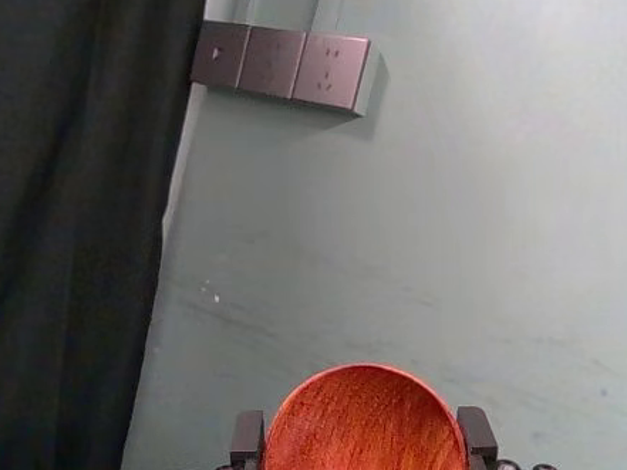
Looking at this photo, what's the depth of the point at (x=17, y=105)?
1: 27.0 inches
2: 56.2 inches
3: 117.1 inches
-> 1: 27.0 inches
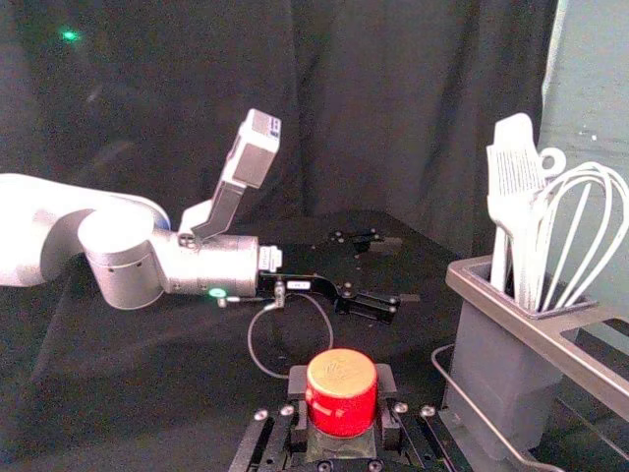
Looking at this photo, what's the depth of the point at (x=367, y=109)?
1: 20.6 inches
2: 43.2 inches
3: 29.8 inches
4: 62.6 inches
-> 3: 29.8 inches
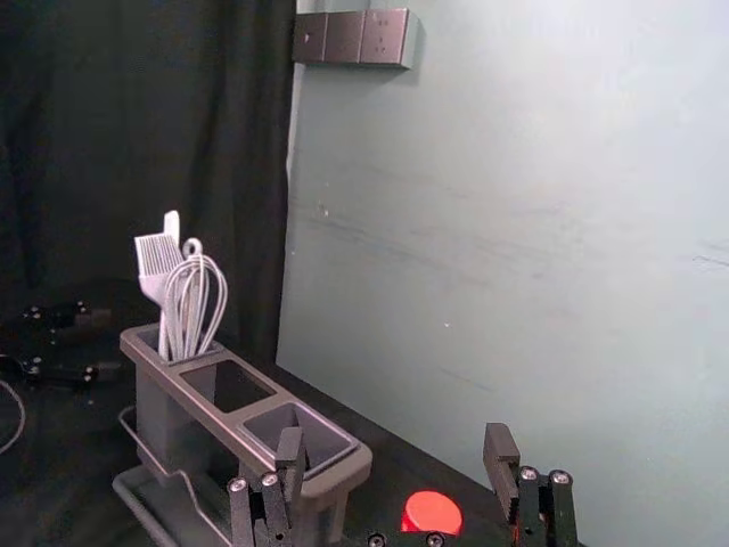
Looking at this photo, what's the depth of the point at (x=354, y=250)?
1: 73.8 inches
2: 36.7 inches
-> 2: 36.7 inches
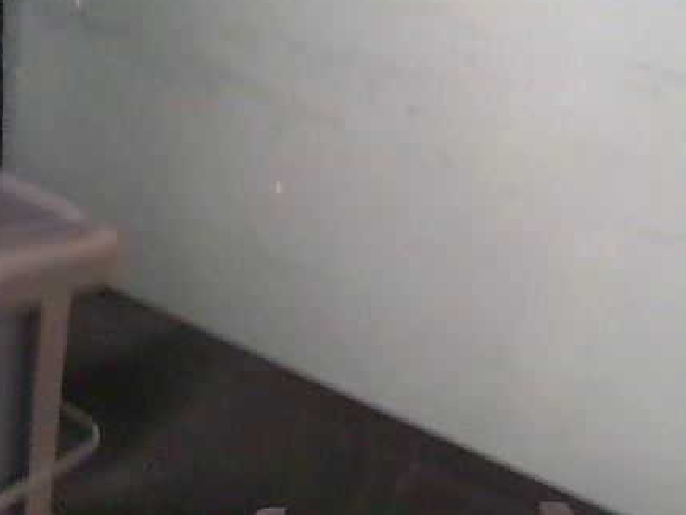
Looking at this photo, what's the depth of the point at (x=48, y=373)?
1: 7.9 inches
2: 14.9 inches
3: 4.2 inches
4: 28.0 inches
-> 1: 7.9 inches
